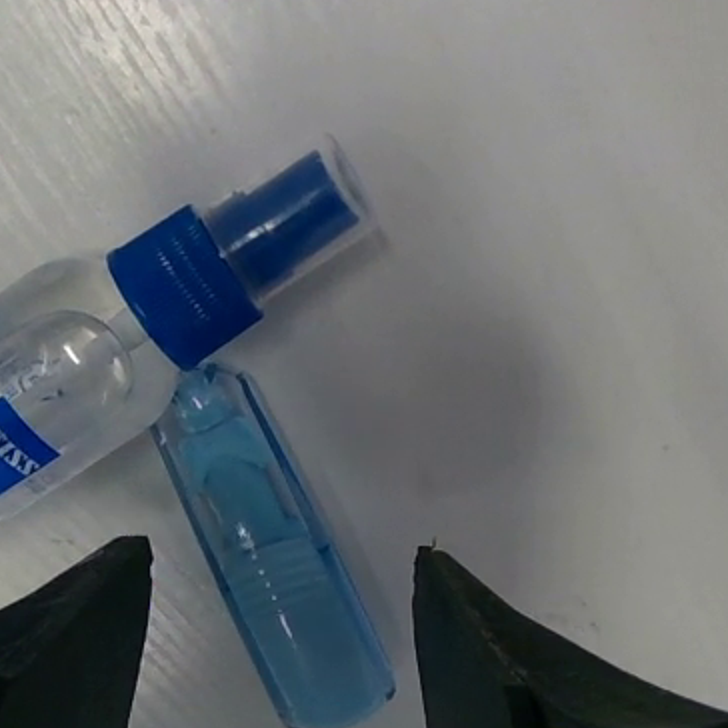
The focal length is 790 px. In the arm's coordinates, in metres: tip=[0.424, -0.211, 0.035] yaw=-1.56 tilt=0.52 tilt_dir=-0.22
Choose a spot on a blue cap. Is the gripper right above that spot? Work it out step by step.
Blue cap: at (195, 277)
Spot straight below the gripper: (273, 546)
Error right in the picture ≈ -0.013 m
Error up in the picture ≈ 0.053 m
Picture right, in the arm's axes = (cos(yaw), sin(yaw)) = (cos(-1.56), sin(-1.56)) = (0.011, -1.000)
Picture up, in the arm's axes = (-sin(yaw), cos(yaw)) = (1.000, 0.011)
Move = error right × picture right + error up × picture up = -0.013 × (0.011, -1.000) + 0.053 × (1.000, 0.011) = (0.053, 0.014) m
Target = tip + move = (0.424, -0.211) + (0.053, 0.014) = (0.477, -0.197) m
Length of the move = √(0.053² + 0.014²) = 0.055 m
Lined up (within 0.02 m)? 0.055 ≥ 0.02, so no
